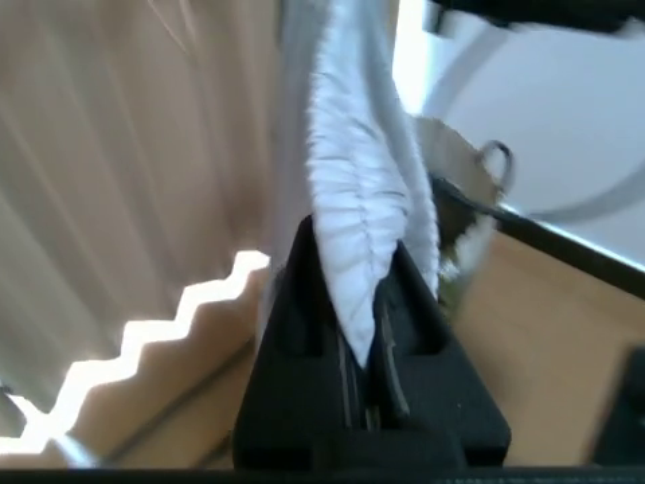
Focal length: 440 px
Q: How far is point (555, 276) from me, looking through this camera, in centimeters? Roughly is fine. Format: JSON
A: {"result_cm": 135}
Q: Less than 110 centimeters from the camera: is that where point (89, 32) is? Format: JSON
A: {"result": true}
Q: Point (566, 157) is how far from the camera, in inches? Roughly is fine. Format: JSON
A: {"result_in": 50}
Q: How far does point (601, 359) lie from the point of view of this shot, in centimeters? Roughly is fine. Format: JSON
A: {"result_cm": 116}
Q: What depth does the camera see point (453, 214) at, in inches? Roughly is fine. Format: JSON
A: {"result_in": 46}
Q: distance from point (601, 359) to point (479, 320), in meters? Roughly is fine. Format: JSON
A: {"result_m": 0.32}
